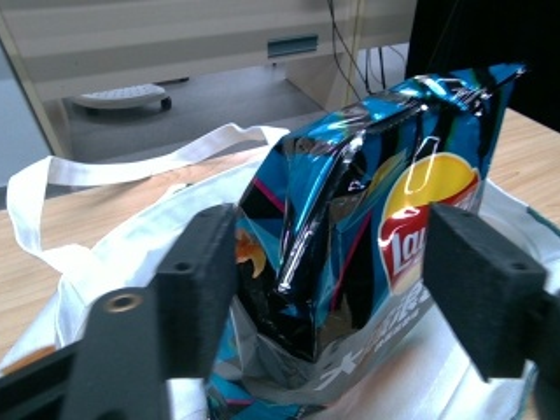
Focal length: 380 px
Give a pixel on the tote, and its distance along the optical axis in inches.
(95, 254), 10 inches
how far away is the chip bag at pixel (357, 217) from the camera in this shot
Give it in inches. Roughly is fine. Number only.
5
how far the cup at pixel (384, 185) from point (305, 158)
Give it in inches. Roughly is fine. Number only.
cup not visible
